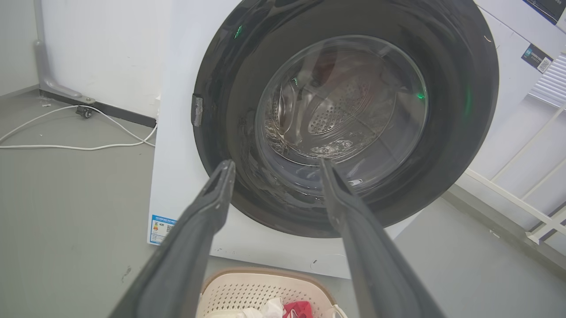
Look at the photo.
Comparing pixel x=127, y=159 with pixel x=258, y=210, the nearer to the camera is pixel x=258, y=210.
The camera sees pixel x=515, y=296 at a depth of 89.4 centimeters.
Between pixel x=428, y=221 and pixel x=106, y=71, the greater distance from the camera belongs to pixel x=428, y=221.
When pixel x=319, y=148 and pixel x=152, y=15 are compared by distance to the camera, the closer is pixel x=319, y=148.
